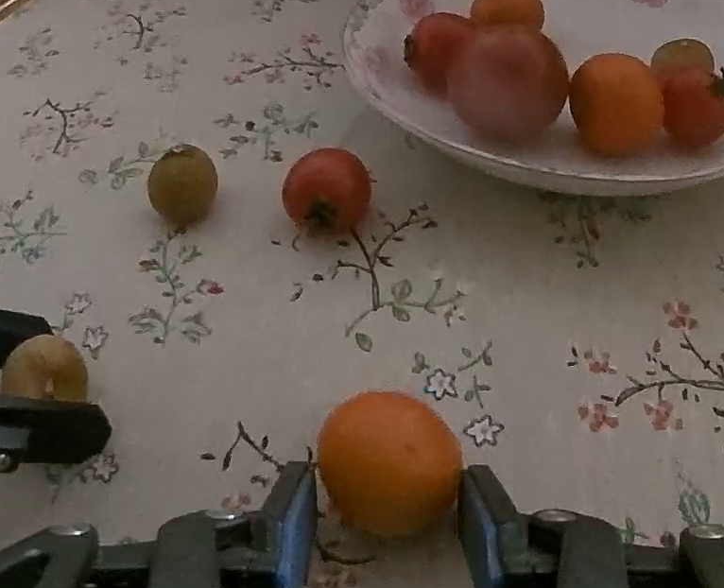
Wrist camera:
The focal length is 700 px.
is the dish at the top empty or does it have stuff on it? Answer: it has several round fruits on it.
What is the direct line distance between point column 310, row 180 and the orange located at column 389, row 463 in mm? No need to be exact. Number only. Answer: 114
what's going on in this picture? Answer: two dark grippers are at work over a floral cloth, one at an orange fruit and another at a small brownish one, with more round fruits lying on the cloth and on a white dish.
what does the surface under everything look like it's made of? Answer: printed fabric
